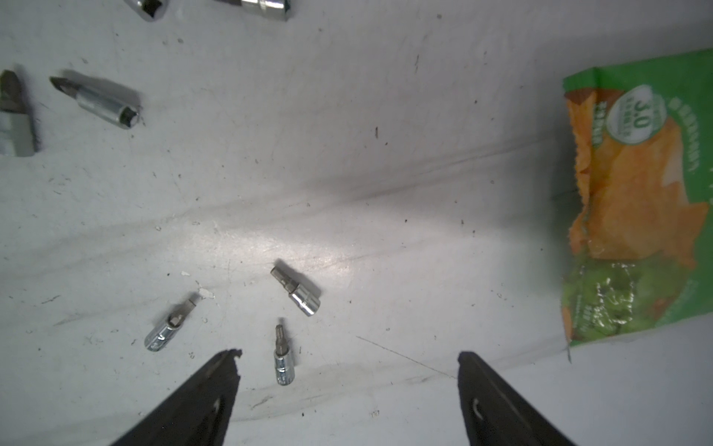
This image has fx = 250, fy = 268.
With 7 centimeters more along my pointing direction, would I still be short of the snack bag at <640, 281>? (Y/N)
N
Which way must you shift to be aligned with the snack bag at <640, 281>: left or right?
right
